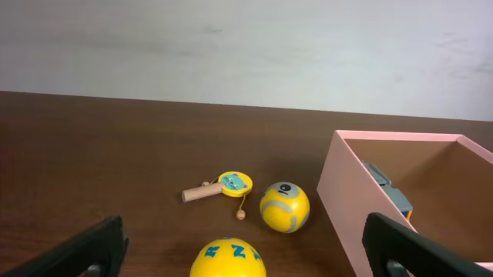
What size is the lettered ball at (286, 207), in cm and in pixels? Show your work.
True span ≈ 5.4 cm
Opposite edges: (264, 193), (305, 220)
Span in the image = √((305 − 264)² + (220 − 193)²) = 49 px
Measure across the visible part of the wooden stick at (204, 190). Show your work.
True span ≈ 5.7 cm
Opposite edges: (182, 197), (223, 186)
Span in the image = √((223 − 182)² + (197 − 186)²) = 42 px
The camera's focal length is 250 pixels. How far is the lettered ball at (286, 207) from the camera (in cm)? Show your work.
Distance from the camera = focal length × true span ÷ span in the image = 250 × 5.4 ÷ 49 = 27.6 cm
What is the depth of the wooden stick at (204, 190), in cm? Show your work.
Distance from the camera = focal length × true span ÷ span in the image = 250 × 5.7 ÷ 42 = 33.9 cm
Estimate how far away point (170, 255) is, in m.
0.264
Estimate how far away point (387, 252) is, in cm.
8.1
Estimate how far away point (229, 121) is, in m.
0.538
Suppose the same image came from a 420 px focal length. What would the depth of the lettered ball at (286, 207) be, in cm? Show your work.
Distance from the camera = focal length × true span ÷ span in the image = 420 × 5.4 ÷ 49 = 46.3 cm
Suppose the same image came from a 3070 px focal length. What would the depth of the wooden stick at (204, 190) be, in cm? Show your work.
Distance from the camera = focal length × true span ÷ span in the image = 3070 × 5.7 ÷ 42 = 416.6 cm
